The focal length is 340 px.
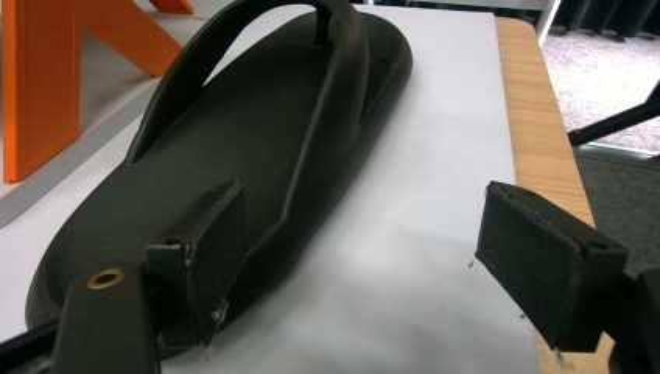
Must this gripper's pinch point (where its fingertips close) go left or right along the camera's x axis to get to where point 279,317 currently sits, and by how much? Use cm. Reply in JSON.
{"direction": "left", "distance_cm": 2.7}

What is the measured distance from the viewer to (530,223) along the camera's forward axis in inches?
3.10

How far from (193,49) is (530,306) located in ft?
0.597

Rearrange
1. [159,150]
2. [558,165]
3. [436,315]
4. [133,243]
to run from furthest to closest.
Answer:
[558,165] > [159,150] > [436,315] > [133,243]

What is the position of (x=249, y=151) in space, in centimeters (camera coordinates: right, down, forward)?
(-3.8, -1.6, 16.0)

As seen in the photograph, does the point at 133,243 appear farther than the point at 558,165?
No

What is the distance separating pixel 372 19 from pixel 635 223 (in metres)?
1.046

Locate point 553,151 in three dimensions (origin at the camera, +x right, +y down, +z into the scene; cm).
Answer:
(14.3, -2.2, 21.5)

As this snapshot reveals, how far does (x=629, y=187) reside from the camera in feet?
3.287

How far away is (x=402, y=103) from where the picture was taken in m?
0.228

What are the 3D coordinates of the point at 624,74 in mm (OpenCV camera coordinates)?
(1250, -476, 1422)

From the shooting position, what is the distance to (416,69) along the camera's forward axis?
0.262m

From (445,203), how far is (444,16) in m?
0.251

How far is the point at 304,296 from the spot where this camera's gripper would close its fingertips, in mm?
45

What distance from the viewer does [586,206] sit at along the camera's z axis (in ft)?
0.602

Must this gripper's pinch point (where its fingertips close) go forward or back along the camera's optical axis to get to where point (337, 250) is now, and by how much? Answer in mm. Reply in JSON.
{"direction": "forward", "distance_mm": 35}

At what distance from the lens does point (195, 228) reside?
69 millimetres

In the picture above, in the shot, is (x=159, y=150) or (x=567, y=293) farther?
(x=159, y=150)

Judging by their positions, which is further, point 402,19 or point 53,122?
point 402,19

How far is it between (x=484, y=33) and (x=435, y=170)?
0.200m

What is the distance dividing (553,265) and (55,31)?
224mm

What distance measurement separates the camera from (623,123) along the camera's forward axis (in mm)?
965

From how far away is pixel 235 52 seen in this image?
0.286 meters

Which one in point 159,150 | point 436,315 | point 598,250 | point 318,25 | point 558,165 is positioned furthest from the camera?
point 318,25

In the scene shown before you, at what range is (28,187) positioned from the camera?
0.166 meters

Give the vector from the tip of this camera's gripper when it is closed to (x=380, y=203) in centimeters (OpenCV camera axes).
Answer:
(1.6, 0.2, 5.3)

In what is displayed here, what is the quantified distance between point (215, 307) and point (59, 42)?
17.3 centimetres
